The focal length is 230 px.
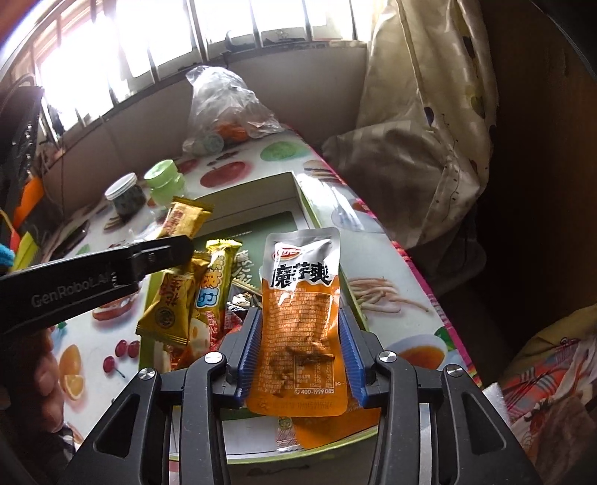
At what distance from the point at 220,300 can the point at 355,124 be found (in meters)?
0.631

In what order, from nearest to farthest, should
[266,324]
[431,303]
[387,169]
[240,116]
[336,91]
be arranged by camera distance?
[266,324] < [431,303] < [240,116] < [387,169] < [336,91]

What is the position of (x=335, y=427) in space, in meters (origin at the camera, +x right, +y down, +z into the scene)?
(0.019, 0.087, 0.090)

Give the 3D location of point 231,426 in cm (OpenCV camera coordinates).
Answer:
(-4.3, 11.1, 11.2)

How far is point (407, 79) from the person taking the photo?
414 millimetres

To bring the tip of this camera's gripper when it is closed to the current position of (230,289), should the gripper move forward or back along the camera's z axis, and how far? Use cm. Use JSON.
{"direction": "forward", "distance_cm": 3.5}

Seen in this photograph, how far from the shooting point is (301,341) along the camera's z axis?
4.35 inches

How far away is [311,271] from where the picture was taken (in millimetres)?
140

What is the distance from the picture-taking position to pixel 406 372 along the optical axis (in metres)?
0.065

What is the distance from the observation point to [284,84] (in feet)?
1.566

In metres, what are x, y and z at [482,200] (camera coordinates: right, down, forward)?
(0.534, -0.154, 0.491)

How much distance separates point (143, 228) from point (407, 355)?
357 mm

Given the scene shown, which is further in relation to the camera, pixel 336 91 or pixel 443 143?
pixel 336 91

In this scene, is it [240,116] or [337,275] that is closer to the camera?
[337,275]

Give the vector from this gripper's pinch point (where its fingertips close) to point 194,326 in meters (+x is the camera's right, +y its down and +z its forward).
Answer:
(-0.068, 0.011, 0.005)

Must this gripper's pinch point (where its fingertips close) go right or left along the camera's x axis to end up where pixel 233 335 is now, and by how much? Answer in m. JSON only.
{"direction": "left", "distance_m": 0.029}

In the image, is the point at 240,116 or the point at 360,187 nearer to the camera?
the point at 240,116

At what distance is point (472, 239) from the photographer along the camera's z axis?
1.597 feet

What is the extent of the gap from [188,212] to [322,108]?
55.1cm

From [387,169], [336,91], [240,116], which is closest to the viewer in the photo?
[240,116]

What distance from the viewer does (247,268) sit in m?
0.199

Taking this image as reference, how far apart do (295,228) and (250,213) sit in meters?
0.060

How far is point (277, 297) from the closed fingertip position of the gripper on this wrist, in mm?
17

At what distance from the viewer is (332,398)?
3.67 inches

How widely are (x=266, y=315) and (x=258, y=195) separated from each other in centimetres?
16.0

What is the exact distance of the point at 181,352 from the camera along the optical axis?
4.90 inches

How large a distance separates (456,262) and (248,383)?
0.612 metres
